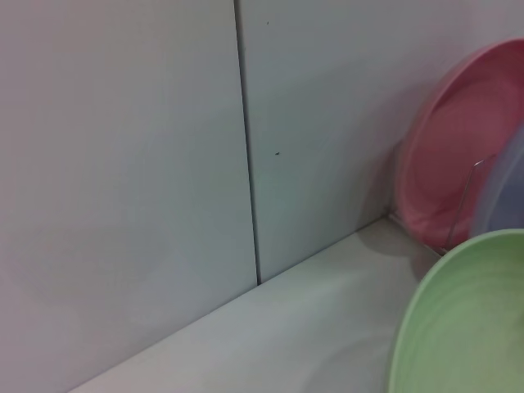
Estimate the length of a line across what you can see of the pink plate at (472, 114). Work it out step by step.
Real span ≈ 17.7 cm
Opposite edges: (404, 222), (518, 39)
Span in pixels = √((518 - 404)² + (222 - 39)²) = 216 px
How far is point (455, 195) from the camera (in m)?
0.50
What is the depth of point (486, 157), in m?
0.49
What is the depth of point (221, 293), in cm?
45.7
